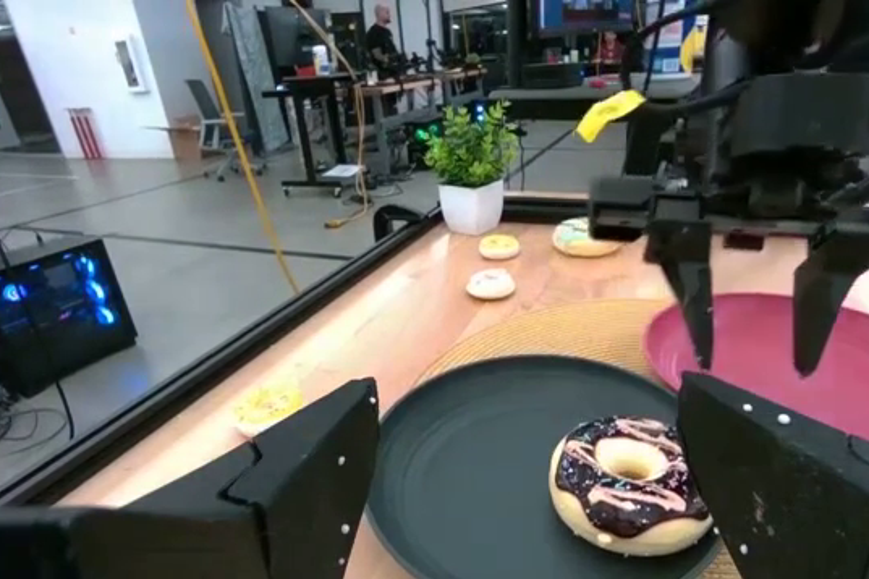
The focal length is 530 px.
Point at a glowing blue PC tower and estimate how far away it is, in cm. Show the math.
Pixel: (42, 308)
Endpoints: (15, 249), (76, 371)
Apparent span = √((76 − 15)² + (371 − 249)²) = 136 px
Physical span ≈ 55.0 cm
Distance = focal length × physical span / apparent span = 530 × 55.0 / 136 = 214.3 cm
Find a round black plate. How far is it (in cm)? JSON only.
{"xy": [471, 469], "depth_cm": 30.3}
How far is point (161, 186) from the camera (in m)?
5.04
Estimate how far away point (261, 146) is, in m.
5.16
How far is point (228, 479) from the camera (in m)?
0.06
